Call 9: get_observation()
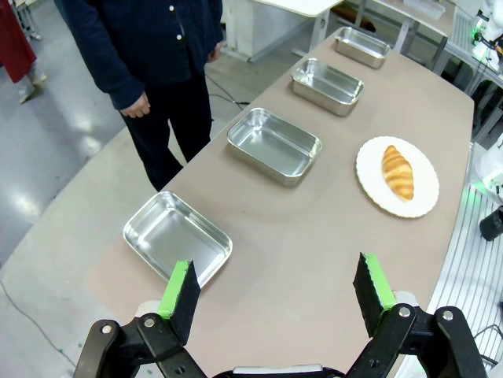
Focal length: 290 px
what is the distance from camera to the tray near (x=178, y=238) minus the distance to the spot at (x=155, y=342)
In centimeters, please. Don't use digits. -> forty-four centimetres
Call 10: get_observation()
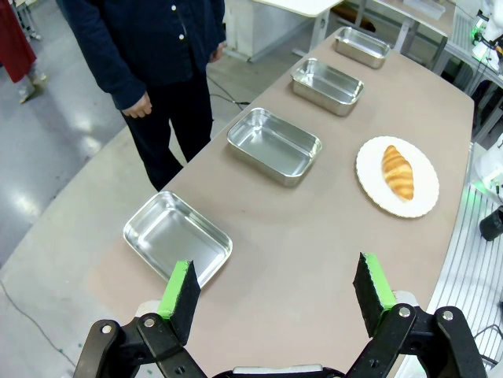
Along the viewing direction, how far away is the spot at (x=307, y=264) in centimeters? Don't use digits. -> fifty-two centimetres
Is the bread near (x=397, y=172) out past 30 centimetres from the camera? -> yes
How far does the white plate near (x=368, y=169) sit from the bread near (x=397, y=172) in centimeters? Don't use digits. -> seven centimetres
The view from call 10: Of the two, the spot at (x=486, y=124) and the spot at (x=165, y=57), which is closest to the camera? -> the spot at (x=165, y=57)
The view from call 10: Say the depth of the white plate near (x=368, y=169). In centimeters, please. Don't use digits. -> sixty-one centimetres
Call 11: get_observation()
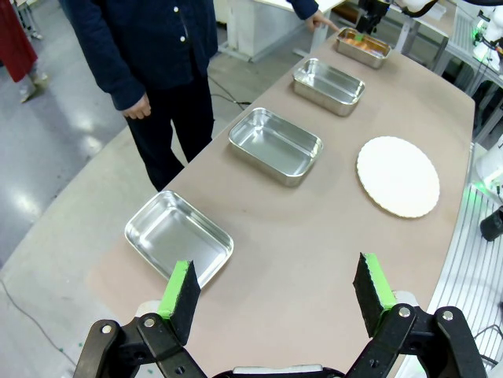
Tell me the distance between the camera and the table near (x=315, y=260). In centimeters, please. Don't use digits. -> fifty-two centimetres
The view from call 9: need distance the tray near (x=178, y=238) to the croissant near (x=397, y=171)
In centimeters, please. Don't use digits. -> forty-nine centimetres
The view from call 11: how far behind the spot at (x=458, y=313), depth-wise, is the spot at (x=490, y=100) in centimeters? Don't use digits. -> one hundred seventy-six centimetres
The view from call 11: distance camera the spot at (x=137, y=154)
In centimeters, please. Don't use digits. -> one hundred seventy-seven centimetres
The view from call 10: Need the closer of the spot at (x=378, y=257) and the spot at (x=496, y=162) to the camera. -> the spot at (x=378, y=257)
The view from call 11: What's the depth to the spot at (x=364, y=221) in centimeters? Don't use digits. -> fifty-six centimetres
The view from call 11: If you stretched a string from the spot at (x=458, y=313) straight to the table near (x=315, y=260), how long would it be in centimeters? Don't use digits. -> forty-five centimetres
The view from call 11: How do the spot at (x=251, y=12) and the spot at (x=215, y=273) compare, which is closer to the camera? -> the spot at (x=215, y=273)
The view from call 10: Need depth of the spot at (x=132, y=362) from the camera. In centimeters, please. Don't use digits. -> nine centimetres
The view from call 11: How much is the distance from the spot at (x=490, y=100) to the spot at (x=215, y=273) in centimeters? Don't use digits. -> two hundred eighty centimetres
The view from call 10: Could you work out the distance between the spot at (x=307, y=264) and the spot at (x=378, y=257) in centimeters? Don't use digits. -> fifteen centimetres
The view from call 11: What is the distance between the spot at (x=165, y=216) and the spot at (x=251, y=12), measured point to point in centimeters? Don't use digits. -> one hundred ninety-two centimetres
